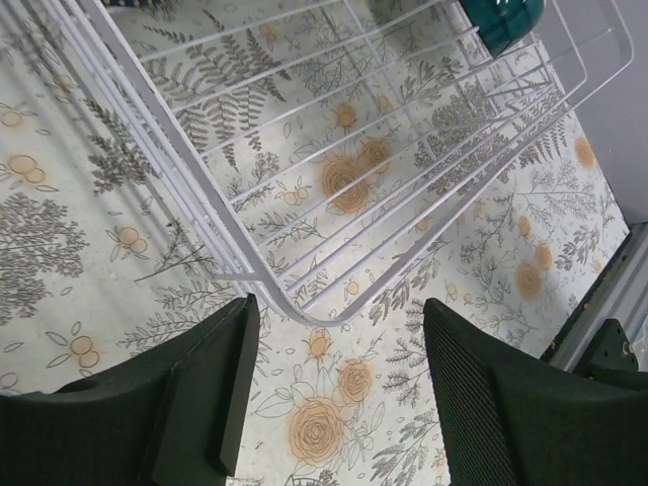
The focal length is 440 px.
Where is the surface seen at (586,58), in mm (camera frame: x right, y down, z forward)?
(343, -241, 549)

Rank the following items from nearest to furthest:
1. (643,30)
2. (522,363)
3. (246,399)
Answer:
(522,363)
(246,399)
(643,30)

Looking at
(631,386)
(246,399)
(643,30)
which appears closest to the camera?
(246,399)

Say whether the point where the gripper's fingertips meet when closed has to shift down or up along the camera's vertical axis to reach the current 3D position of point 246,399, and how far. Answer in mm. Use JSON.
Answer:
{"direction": "down", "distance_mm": 27}

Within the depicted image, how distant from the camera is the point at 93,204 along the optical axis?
0.238m

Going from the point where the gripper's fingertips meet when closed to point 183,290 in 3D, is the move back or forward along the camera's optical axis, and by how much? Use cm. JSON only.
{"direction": "forward", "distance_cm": 10.4}

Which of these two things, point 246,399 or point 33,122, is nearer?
point 246,399

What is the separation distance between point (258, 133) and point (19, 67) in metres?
0.132

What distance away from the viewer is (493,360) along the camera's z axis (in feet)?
0.280

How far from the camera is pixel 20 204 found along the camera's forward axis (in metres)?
0.222

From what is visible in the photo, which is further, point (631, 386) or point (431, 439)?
point (631, 386)

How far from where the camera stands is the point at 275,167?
0.299 meters

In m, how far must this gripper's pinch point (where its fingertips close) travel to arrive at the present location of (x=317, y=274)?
0.151

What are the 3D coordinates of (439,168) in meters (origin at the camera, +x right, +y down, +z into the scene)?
(0.103, -0.066, 0.381)

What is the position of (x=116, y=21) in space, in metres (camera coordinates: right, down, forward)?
(-0.122, -0.131, 0.263)

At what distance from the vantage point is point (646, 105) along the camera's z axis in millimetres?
530

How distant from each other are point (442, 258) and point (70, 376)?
0.273 metres

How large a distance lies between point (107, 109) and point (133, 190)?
4.8 cm

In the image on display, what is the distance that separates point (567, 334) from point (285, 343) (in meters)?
0.321

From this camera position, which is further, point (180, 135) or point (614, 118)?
point (614, 118)

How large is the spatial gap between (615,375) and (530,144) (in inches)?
9.24

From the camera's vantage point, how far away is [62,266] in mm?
226

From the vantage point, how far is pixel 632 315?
1.646ft

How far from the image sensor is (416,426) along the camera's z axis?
317 mm

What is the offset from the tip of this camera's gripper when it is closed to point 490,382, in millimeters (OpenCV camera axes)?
(26, 6, -69)

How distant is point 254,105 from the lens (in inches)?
11.79

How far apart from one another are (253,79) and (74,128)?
116 mm
